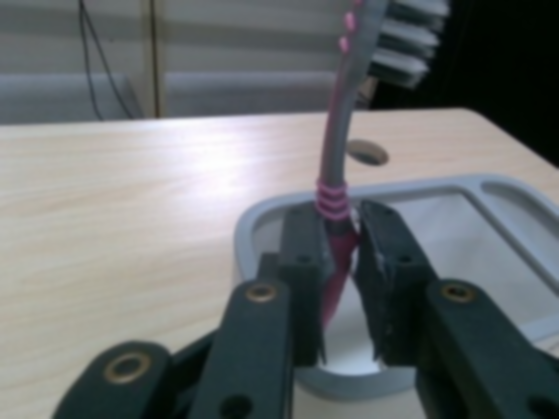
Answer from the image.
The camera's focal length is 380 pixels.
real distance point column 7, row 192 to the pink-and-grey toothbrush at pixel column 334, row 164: 27 cm.
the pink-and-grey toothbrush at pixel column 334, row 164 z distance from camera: 9 cm.
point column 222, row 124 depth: 39 cm.
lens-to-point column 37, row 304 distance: 22 cm.
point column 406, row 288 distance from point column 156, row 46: 142 cm.
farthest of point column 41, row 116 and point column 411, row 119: Point column 41, row 116.
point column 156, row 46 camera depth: 130 cm.
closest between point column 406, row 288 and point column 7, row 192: Point column 406, row 288.
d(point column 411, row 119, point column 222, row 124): 25 cm.
